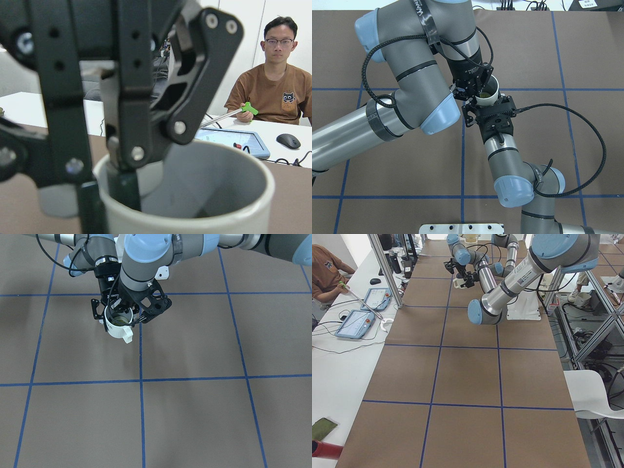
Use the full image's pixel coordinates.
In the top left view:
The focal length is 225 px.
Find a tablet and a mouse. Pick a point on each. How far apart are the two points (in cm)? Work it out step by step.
Tablet: at (234, 139), depth ≈ 95.1 cm
Mouse: at (288, 141), depth ≈ 97.3 cm
Difference in the image plane ≈ 24.4 cm
Depth difference = 97.3 − 95.1 = 2.2 cm
Total distance = √(difference in the image plane² + depth difference²) = √(24.4² + 2.2²) = 24.5 cm
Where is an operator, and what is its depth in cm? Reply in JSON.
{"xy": [274, 93], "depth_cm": 142.3}
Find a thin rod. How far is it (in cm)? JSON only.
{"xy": [229, 114], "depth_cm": 113.2}
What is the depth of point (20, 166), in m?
0.075
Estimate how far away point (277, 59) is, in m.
1.366
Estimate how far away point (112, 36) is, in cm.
8.2
